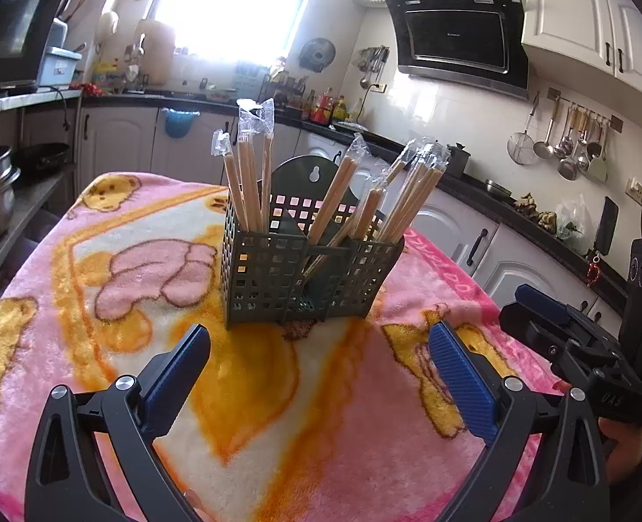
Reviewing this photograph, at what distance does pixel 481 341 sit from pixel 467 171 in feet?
3.88

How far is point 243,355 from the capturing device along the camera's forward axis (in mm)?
227

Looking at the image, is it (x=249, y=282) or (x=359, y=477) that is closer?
(x=359, y=477)

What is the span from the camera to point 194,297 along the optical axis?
0.875 ft

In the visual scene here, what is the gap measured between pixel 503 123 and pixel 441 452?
4.741ft

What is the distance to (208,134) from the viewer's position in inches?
46.80

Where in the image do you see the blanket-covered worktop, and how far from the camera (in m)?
(250, 414), 0.180 m

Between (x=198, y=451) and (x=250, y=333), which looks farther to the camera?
(x=250, y=333)

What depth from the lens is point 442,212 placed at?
0.83 meters

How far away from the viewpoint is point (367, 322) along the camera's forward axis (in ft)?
1.04

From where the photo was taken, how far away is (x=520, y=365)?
0.32 m

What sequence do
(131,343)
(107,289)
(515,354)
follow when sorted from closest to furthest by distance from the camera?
(131,343), (107,289), (515,354)

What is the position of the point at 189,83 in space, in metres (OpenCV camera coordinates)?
(-0.879, -1.190, 1.367)

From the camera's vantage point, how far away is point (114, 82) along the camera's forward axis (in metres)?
0.95

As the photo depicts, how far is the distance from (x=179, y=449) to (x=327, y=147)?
1362mm

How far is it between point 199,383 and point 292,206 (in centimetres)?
19.8

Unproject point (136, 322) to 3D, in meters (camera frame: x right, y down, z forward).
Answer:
(-0.174, 0.060, 0.208)

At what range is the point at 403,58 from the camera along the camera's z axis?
1.31 metres
